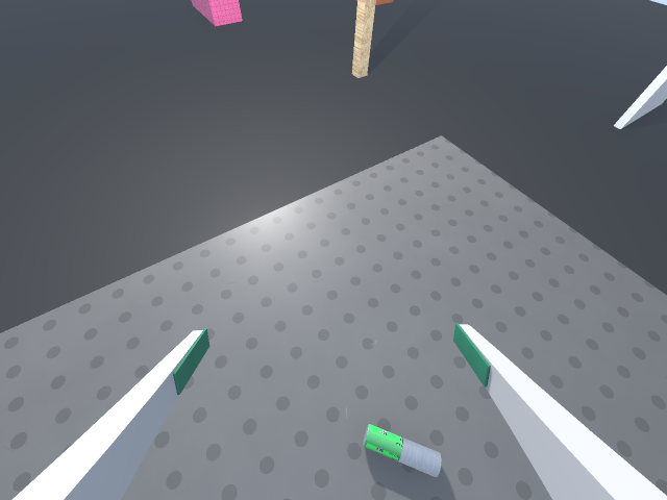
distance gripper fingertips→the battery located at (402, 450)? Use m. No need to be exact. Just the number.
0.13

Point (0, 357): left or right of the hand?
left

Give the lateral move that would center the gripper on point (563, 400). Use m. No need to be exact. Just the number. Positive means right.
0.18

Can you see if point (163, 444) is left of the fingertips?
Yes.

